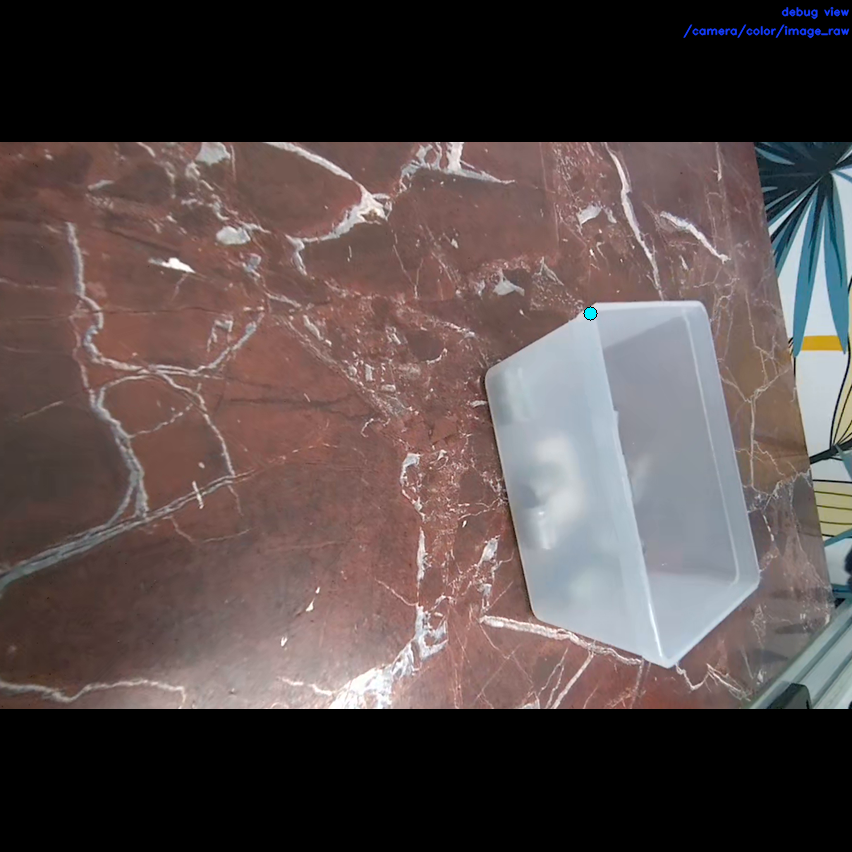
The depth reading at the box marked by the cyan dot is 19.2 cm.
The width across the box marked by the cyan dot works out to 12.6 cm.
